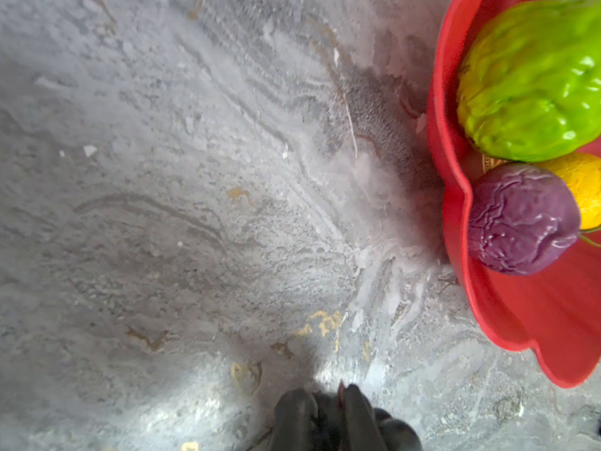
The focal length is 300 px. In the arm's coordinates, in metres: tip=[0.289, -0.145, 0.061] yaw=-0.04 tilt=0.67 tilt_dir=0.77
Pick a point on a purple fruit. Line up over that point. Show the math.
Purple fruit: pixel (526, 218)
Spot straight below the gripper: (269, 349)
Error right in the image ≈ 0.117 m
Error up in the image ≈ 0.056 m
Image right, in the arm's axes = (cos(yaw), sin(yaw)) = (cos(-0.04), sin(-0.04)) = (0.999, -0.040)
Image up, in the arm's axes = (-sin(yaw), cos(yaw)) = (0.040, 0.999)
Move = error right × image right + error up × image up = 0.117 × (0.999, -0.040) + 0.056 × (0.040, 0.999) = (0.119, 0.051) m
Target = tip + move = (0.289, -0.145) + (0.119, 0.051) = (0.408, -0.094) m
Distance to move = √(0.119² + 0.051²) = 0.129 m
Lined up before moving (within 0.02 m)? 0.129 ≥ 0.02, so no
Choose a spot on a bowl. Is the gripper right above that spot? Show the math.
Bowl: pixel (556, 312)
Spot straight below the gripper: (269, 349)
Error right in the image ≈ 0.189 m
Error up in the image ≈ -0.001 m
Image right, in the arm's axes = (cos(yaw), sin(yaw)) = (cos(-0.04), sin(-0.04)) = (0.999, -0.040)
Image up, in the arm's axes = (-sin(yaw), cos(yaw)) = (0.040, 0.999)
Move = error right × image right + error up × image up = 0.189 × (0.999, -0.040) + (-0.001) × (0.040, 0.999) = (0.189, -0.009) m
Target = tip + move = (0.289, -0.145) + (0.189, -0.009) = (0.478, -0.154) m
Distance to move = √(0.189² + (-0.009)²) = 0.189 m
Lined up (within 0.02 m)? 0.189 ≥ 0.02, so no
